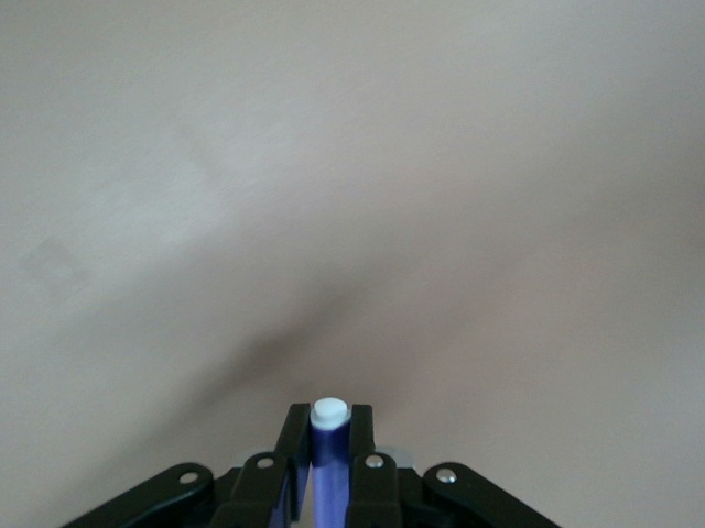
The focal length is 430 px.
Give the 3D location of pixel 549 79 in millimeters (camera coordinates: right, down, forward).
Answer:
(129, -127, 283)

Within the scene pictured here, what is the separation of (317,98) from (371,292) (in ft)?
0.389

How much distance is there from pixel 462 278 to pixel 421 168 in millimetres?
76

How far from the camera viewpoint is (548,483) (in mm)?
314

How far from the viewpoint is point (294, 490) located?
0.414ft

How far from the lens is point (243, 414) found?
251mm

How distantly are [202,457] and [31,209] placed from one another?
0.162 meters

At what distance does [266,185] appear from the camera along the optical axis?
24.2 centimetres

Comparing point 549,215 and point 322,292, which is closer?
point 322,292

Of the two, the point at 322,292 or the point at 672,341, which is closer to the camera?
the point at 322,292

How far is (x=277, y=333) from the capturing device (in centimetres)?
25.1

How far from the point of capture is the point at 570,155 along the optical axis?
11.52 inches

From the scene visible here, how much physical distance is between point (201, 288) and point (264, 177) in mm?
72

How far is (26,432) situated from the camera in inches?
8.73

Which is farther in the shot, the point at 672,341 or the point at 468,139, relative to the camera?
the point at 672,341

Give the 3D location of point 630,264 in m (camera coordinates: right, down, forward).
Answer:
(0.204, -0.003, 0.315)

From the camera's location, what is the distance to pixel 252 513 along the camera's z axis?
89 mm
